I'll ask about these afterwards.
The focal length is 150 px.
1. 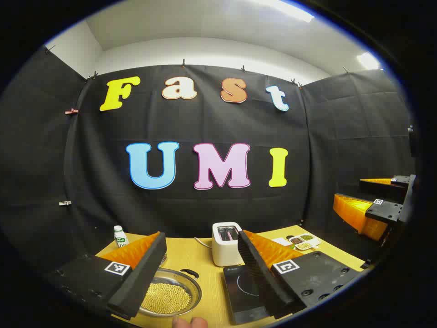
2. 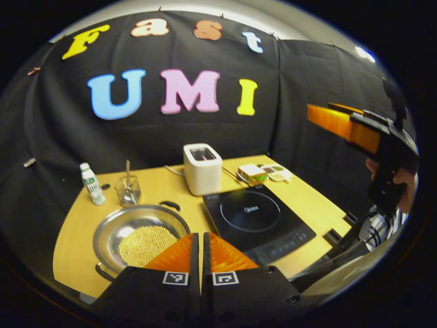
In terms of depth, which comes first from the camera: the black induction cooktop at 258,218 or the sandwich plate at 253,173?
the black induction cooktop
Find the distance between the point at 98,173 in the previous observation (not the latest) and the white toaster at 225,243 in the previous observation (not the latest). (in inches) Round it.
approx. 34 inches
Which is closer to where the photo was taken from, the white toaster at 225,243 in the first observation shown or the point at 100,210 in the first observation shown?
the white toaster at 225,243 in the first observation shown
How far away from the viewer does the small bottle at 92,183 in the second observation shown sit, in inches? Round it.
approx. 16 inches
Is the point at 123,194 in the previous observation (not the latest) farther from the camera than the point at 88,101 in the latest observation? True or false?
true
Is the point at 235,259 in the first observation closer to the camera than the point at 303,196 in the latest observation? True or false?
true
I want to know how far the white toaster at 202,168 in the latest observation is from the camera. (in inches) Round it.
approx. 20 inches
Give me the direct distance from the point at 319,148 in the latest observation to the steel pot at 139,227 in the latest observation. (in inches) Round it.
approx. 50 inches
